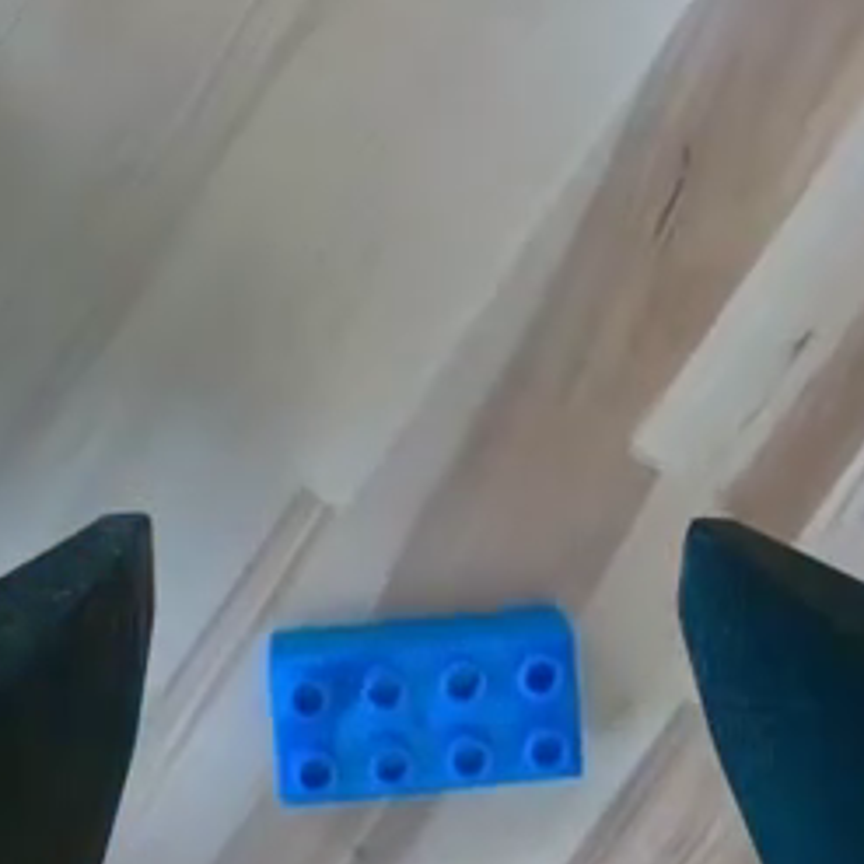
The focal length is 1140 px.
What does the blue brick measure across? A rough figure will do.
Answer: 36 millimeters
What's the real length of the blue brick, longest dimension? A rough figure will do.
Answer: 65 millimeters
